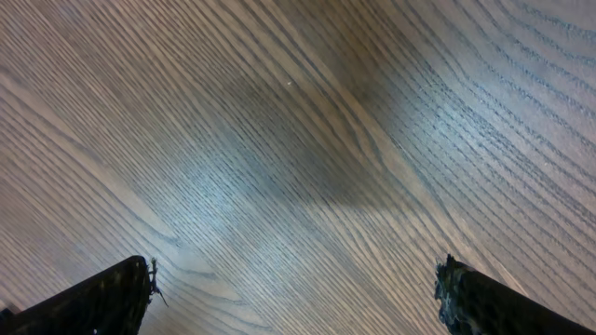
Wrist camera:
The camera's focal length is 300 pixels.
Next: the spot at pixel 468,304 or the spot at pixel 269,193, which is closer to the camera?
the spot at pixel 468,304
Looking at this photo, is the spot at pixel 244,180 or the spot at pixel 119,291 farther from where the picture was taken?
the spot at pixel 244,180
Determine the distance from the spot at pixel 468,304 to the spot at pixel 223,317. No need to be exact.
~21 cm
